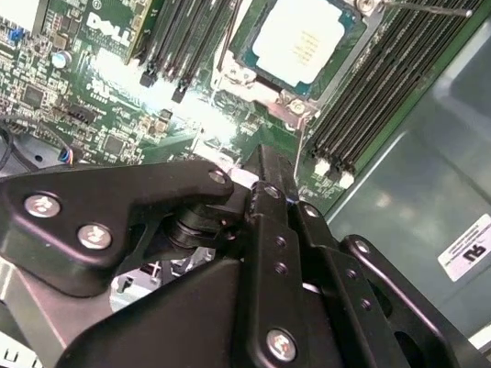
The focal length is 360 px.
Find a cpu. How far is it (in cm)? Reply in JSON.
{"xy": [307, 33], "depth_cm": 21.0}
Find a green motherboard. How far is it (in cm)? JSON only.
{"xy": [116, 108], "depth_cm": 24.3}
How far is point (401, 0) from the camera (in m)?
0.21
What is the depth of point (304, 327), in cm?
6.9
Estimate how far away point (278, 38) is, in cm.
21.1
